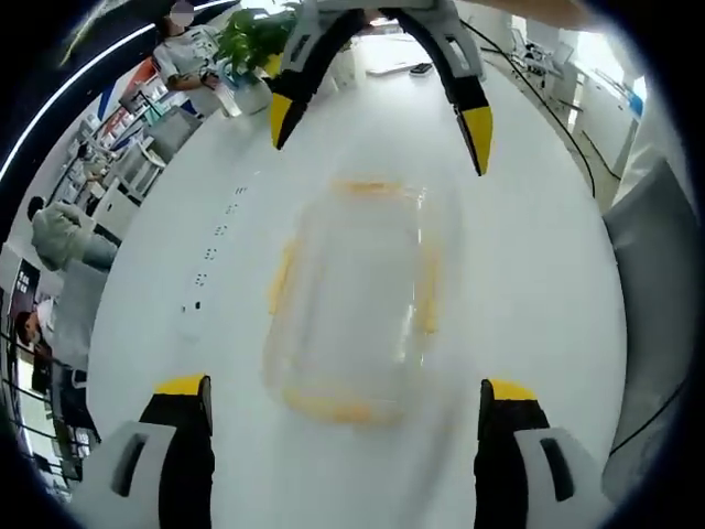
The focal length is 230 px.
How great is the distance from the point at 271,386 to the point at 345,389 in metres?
0.08

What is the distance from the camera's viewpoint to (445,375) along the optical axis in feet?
0.59

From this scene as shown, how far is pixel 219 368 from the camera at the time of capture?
0.771 ft

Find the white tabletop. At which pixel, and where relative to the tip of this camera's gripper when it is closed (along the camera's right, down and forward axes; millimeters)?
(529, 276), offset (192, -46, 68)

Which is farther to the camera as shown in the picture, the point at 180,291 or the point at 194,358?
the point at 180,291

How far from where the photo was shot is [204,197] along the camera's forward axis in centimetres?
40.6

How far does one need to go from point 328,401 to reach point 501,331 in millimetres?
176

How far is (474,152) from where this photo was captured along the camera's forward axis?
0.402ft

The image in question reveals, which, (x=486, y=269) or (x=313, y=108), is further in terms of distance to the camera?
(x=313, y=108)

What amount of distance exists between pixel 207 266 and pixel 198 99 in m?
1.28

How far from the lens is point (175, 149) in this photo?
1.64 m

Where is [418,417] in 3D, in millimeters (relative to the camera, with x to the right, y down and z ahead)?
(60, 127, 170)

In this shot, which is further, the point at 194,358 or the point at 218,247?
the point at 218,247

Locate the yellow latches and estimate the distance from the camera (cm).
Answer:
(284,276), 26.5 cm

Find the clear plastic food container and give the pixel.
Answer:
(353, 302)

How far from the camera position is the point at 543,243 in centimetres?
20.0

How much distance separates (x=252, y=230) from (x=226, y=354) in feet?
0.57

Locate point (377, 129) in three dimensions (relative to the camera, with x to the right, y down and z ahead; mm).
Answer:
(48, -249, 350)

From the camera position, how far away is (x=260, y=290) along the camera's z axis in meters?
0.27

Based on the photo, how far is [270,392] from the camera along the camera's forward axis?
0.690 feet
